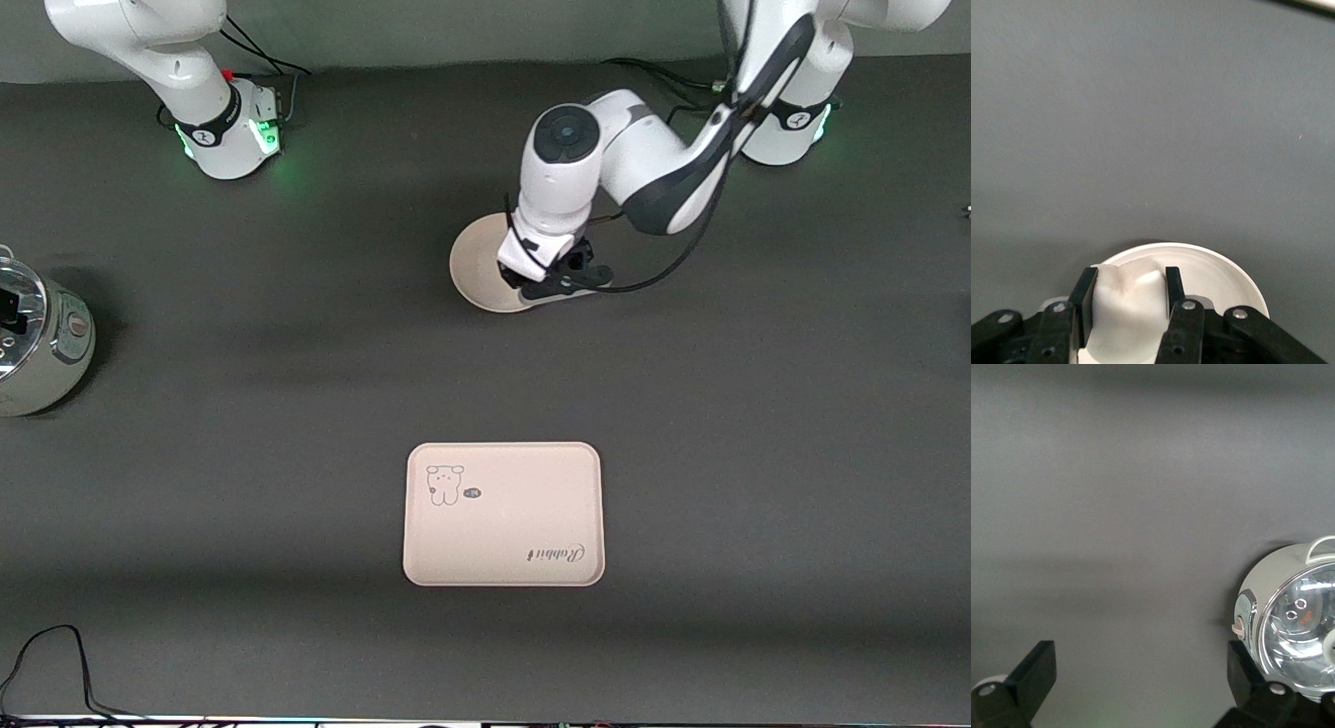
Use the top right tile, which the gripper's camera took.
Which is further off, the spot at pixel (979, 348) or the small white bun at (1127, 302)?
The small white bun at (1127, 302)
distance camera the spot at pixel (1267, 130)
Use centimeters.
Around 27.1 centimeters
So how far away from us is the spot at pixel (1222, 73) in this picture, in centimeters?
Around 26.2 centimeters
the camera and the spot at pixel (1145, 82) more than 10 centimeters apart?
Yes
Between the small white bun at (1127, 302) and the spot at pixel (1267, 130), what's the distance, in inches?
Around 8.0 inches
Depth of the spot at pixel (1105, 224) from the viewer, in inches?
Around 11.0 inches
